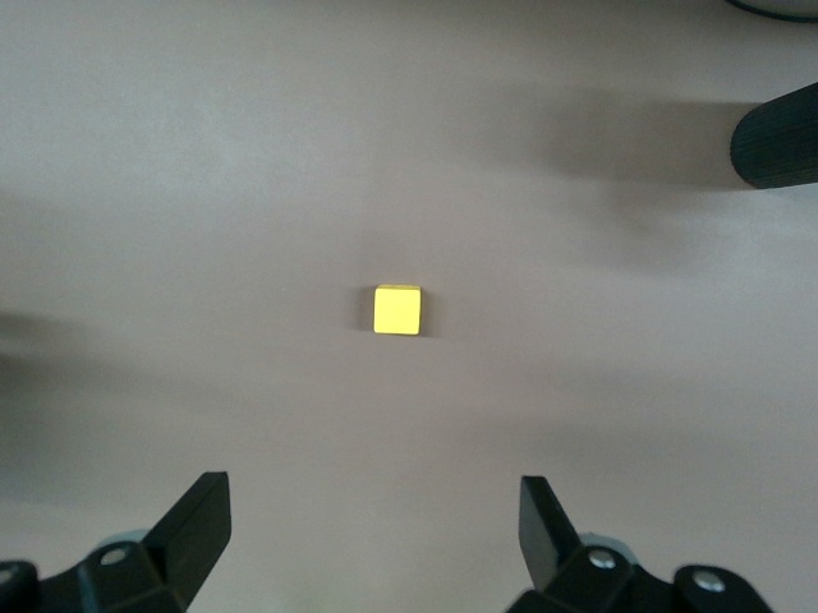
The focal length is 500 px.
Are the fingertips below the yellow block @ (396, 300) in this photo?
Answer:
Yes.
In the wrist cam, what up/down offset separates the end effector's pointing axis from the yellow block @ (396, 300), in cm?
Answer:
2.4 centimeters up relative to the gripper axis.
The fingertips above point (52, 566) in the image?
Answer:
Yes.
